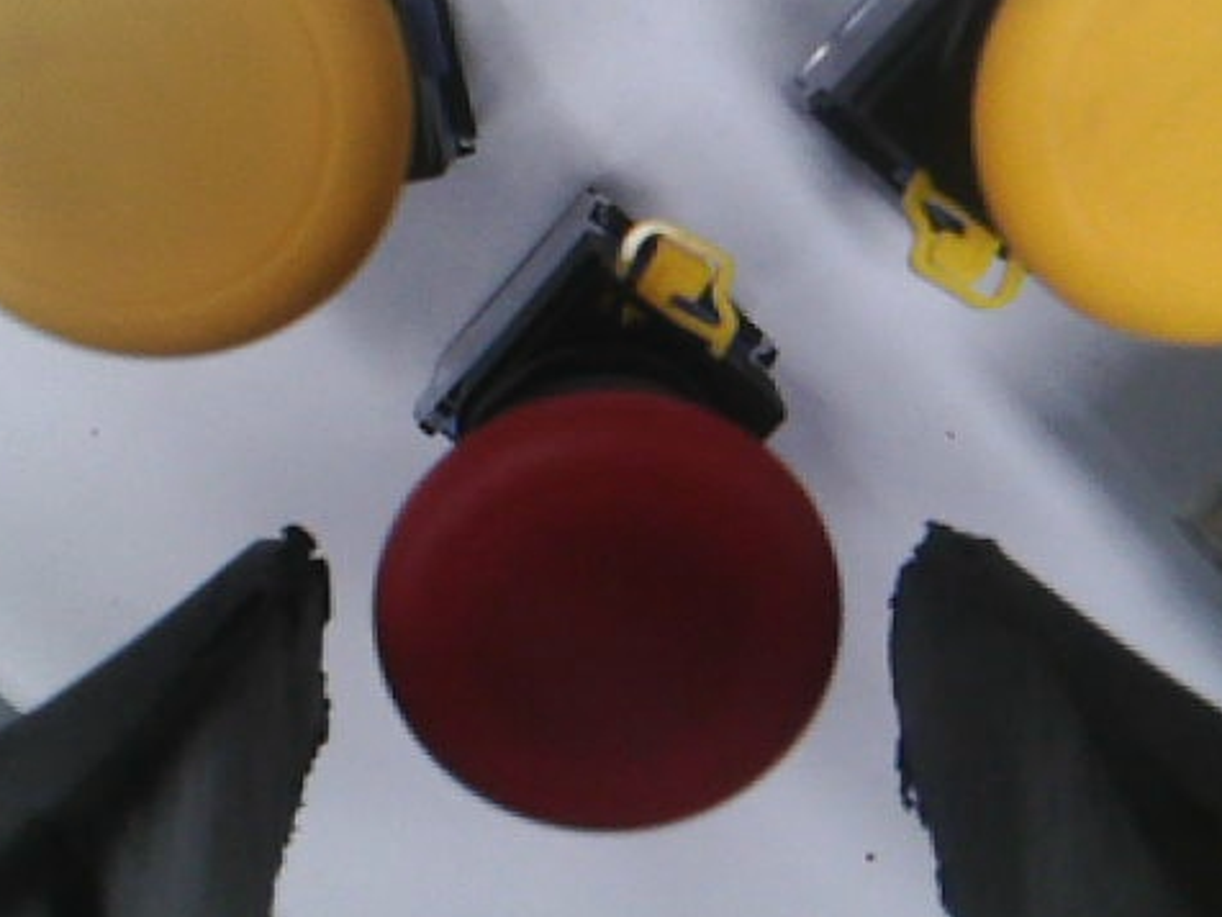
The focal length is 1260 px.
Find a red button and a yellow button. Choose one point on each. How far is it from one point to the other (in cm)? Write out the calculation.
Red button: pixel (607, 581), depth ~ 10.0 cm
Yellow button: pixel (139, 75), depth ~ 8.8 cm
Difference across the image ~ 5.0 cm
Depth difference = 10.0 - 8.8 = 1.2 cm
Distance = sqrt(difference across the image**2 + depth difference**2) = sqrt(5.0**2 + 1.2**2) = 5.1 cm
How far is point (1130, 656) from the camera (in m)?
0.094
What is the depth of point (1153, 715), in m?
0.085
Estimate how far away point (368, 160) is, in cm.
9.1
